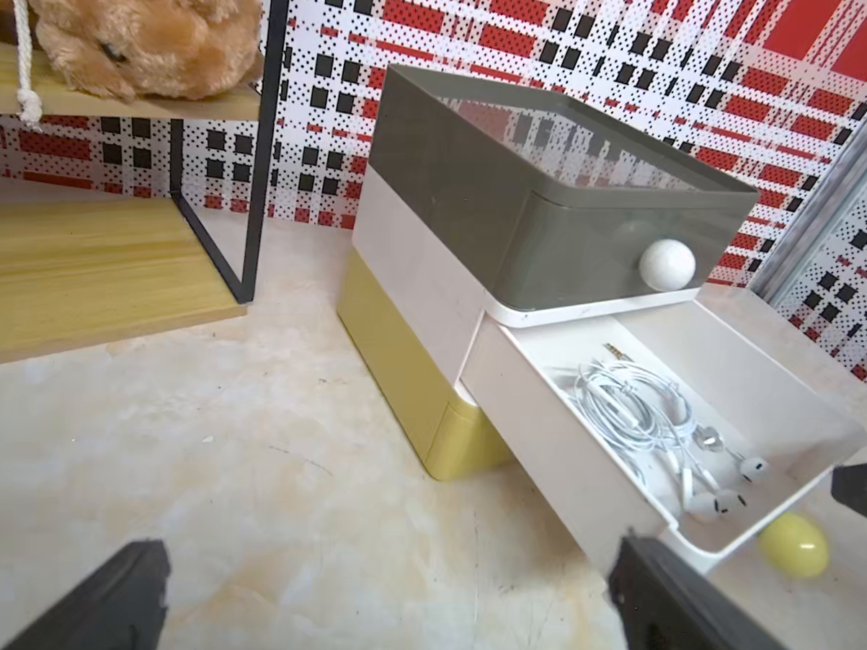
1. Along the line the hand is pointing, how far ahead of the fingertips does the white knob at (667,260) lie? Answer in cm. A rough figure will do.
Roughly 19 cm.
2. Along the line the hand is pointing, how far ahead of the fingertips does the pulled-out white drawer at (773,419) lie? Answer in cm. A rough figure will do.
Roughly 20 cm.
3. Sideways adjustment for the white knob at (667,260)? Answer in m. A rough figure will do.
Right: 0.16 m.
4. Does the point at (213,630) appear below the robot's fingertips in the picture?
Yes.
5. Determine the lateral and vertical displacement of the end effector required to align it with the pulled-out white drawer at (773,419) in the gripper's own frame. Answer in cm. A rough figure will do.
Right: 26 cm, down: 14 cm.
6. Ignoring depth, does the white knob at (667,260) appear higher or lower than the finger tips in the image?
Higher.
